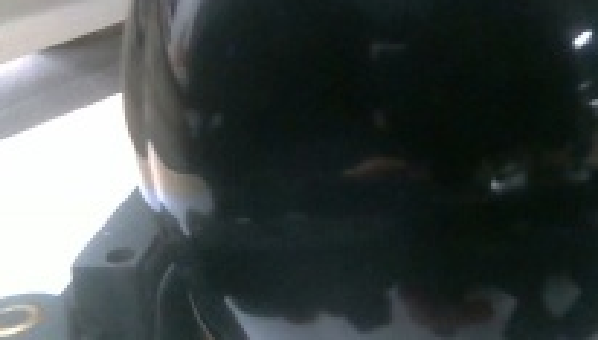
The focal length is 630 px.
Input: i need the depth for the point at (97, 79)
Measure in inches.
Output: Approximately 70.5 inches.
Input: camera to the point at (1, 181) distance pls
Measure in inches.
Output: Approximately 13.9 inches.
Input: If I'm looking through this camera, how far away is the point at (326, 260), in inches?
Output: Approximately 2.5 inches.
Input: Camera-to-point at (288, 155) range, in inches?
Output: Approximately 2.4 inches.
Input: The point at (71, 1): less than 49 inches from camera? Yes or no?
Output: No.
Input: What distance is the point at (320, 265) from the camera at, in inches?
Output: Approximately 2.5 inches.
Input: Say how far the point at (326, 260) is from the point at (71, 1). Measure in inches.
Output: Approximately 65.6 inches.
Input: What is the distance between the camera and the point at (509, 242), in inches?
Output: Approximately 2.3 inches.
